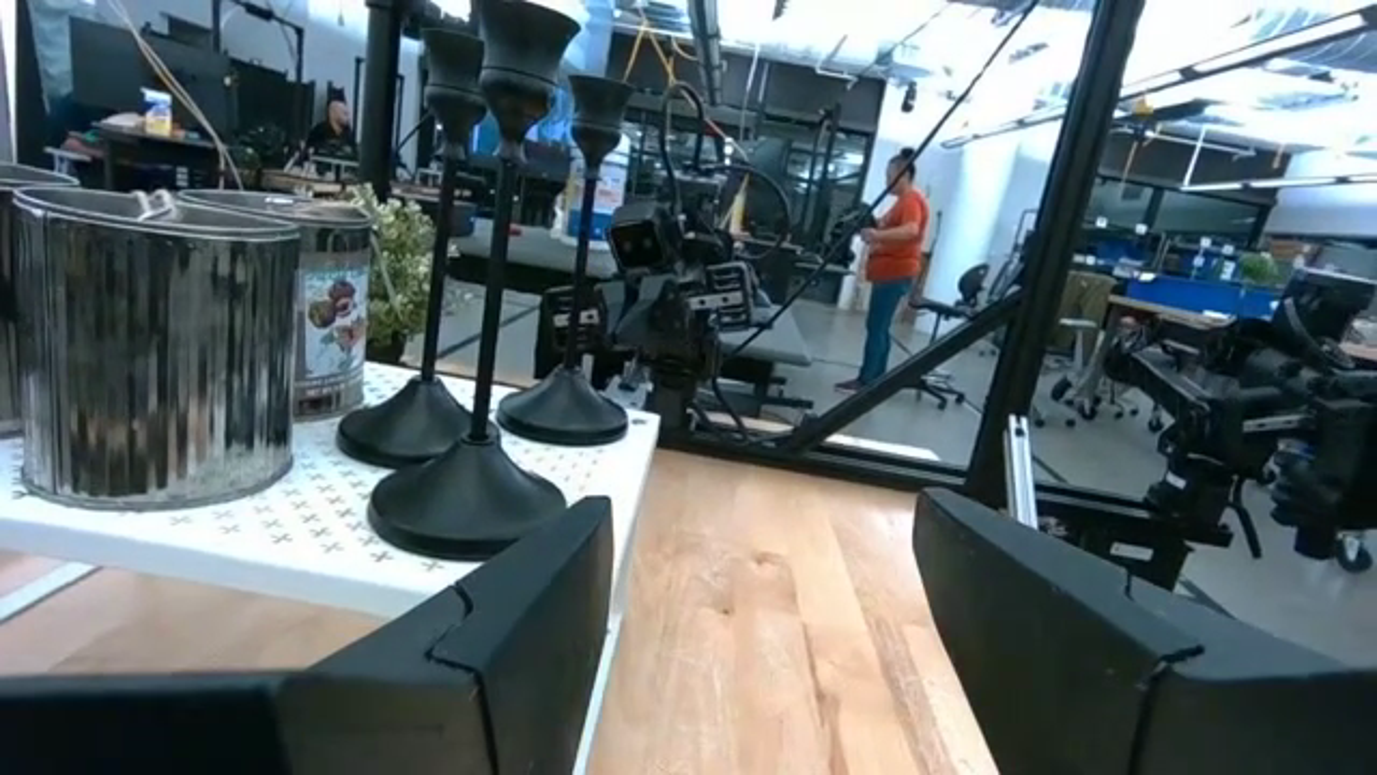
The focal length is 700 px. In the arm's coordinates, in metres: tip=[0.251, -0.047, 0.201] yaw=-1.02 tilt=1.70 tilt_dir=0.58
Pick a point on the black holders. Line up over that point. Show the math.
Black holders: pixel (465, 496)
Spot straight below the gripper: below the image
Offset right in the image ~ -0.079 m
Offset up in the image ~ 0.118 m
Image right, in the arm's axes = (cos(yaw), sin(yaw)) = (cos(-1.02), sin(-1.02)) = (0.523, -0.852)
Image up, in the arm's axes = (-sin(yaw), cos(yaw)) = (0.852, 0.523)
Move = offset right * image right + offset up * image up = -0.079 * (0.523, -0.852) + 0.118 * (0.852, 0.523) = (0.059, 0.129) m
New position = tip + move = (0.251, -0.047) + (0.059, 0.129) = (0.310, 0.082) m
Length of the move = sqrt(0.059**2 + 0.129**2) = 0.142 m
Already lined up (within 0.02 m)? 0.142 >= 0.02, so no
